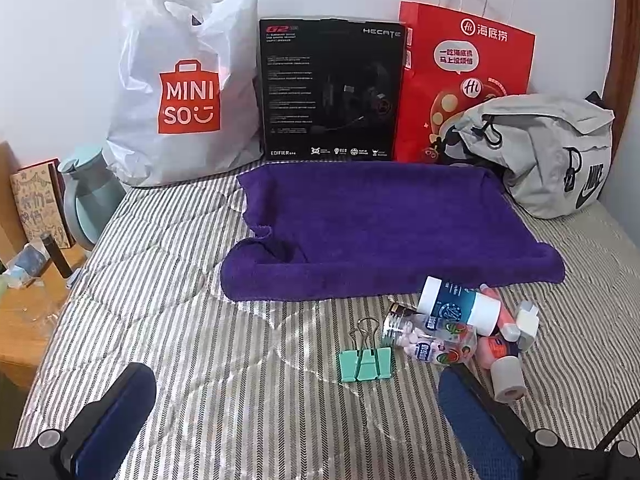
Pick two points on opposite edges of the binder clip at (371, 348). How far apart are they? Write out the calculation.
Actual size ≈ 3.7 cm
Endpoints: (343, 351), (388, 347)
Apparent size = √((388 − 343)² + (351 − 347)²) = 45 px
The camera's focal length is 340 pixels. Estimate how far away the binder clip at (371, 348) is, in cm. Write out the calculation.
Depth = focal length × actual size / apparent size = 340 × 3.7 / 45 = 28.0 cm
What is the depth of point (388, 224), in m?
0.405
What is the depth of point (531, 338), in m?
0.257
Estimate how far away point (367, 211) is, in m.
0.422
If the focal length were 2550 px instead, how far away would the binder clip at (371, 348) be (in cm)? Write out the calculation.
Depth = focal length × actual size / apparent size = 2550 × 3.7 / 45 = 209.7 cm
